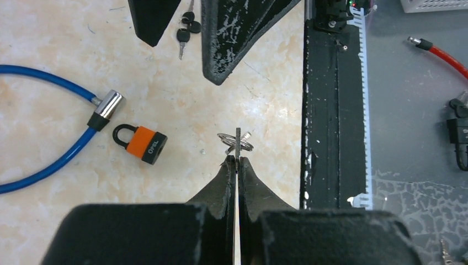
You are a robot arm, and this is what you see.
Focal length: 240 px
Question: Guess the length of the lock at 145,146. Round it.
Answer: 8 cm

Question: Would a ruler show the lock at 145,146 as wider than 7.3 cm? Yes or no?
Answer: no

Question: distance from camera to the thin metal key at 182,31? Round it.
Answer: 40 cm

